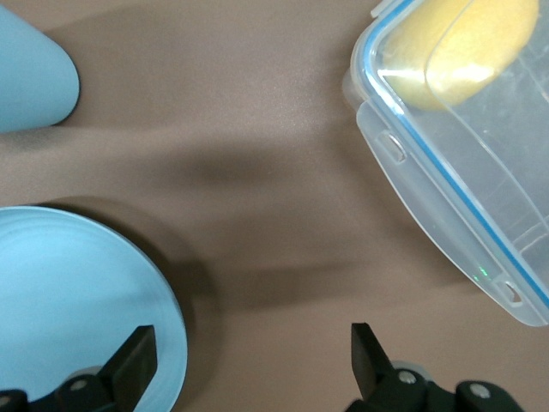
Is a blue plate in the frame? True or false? true
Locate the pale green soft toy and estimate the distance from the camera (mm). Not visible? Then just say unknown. unknown
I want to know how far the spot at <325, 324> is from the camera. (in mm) 255 mm
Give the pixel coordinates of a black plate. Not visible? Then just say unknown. unknown
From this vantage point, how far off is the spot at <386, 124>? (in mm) 158 mm
